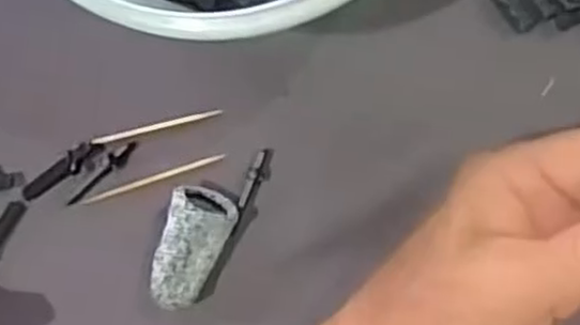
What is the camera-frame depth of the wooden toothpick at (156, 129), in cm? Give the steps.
Opposite edges: (92, 144), (222, 111)
Real size across the line of sight ~ 5.3 cm
Apparent size = sqrt((222 - 92)**2 + (144 - 111)**2) = 134 px
Focal length ~ 780 px
Depth = focal length * real size / apparent size = 780 * 5.3 / 134 = 30.9 cm
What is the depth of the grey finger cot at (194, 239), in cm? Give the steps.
Opposite edges: (211, 186), (172, 309)
Real size across the line of sight ~ 5.0 cm
Apparent size = sqrt((211 - 172)**2 + (309 - 186)**2) = 129 px
Depth = focal length * real size / apparent size = 780 * 5.0 / 129 = 30.2 cm
